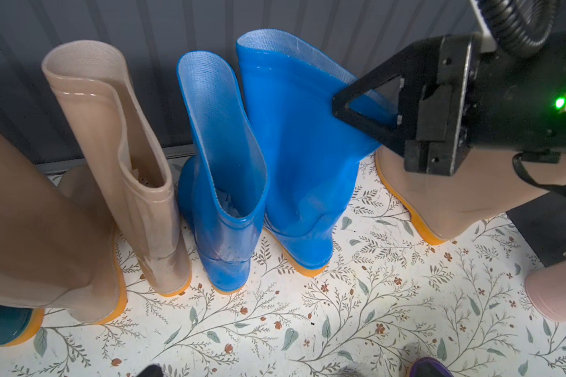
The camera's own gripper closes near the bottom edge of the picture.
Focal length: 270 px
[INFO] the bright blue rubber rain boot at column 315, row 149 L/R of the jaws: right
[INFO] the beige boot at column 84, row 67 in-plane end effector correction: left by 16.1 cm; up by 9.5 cm
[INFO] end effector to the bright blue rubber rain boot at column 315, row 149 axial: 19.9 cm
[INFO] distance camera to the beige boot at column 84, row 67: 21.4 cm
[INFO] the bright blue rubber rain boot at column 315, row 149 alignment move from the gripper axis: right by 2.8 cm; up by 3.0 cm
